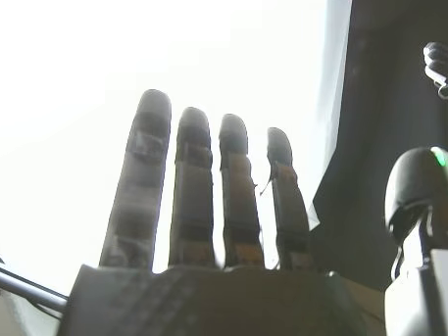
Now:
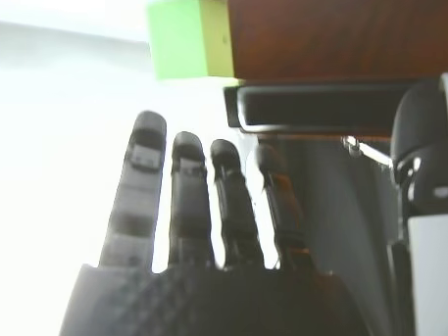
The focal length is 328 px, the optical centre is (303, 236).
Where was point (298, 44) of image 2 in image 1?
out of view
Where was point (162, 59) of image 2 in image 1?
out of view
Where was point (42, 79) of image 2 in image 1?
out of view
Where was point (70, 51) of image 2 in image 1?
out of view
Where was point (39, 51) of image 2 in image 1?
out of view
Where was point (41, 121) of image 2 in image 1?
out of view
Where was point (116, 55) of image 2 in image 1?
out of view
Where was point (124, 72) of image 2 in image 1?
out of view
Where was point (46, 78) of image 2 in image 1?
out of view
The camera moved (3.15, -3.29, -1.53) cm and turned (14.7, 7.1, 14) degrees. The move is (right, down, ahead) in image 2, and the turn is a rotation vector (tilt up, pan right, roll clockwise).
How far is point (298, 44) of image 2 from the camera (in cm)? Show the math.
Same point in image 1: out of view, so can't triangulate
Depth ~ 17.6 cm
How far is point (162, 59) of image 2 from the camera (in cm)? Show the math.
Same point in image 1: out of view, so can't triangulate
Depth ~ 26.6 cm
